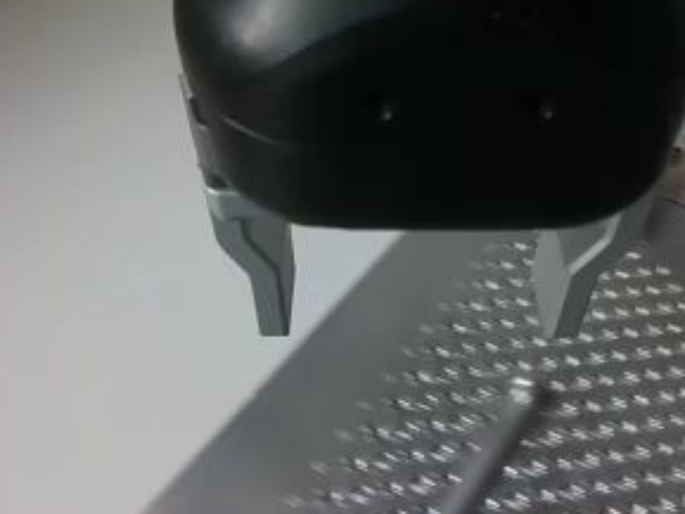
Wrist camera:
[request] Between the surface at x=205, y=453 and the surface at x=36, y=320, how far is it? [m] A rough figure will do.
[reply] Roughly 0.11 m
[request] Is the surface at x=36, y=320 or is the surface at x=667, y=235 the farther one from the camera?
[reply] The surface at x=667, y=235
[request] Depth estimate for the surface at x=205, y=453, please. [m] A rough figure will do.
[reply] Roughly 0.33 m
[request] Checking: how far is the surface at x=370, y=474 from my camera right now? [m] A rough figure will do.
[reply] Roughly 0.33 m
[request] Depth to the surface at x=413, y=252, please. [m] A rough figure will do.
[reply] Roughly 0.43 m
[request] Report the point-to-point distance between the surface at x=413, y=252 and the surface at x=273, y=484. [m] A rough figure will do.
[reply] Roughly 0.17 m
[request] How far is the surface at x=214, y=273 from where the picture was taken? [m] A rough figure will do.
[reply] Roughly 0.40 m
